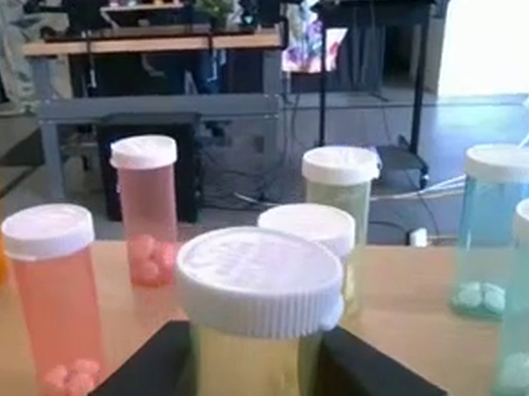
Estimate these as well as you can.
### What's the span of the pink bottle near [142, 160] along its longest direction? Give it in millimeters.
65 millimeters

